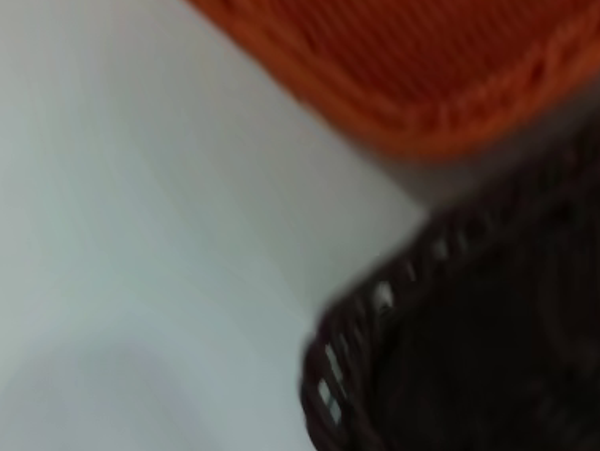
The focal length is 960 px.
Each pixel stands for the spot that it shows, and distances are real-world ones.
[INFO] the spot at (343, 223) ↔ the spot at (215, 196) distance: 5.1 cm
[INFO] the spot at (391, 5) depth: 39.5 cm
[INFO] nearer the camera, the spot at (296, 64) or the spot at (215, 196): the spot at (296, 64)
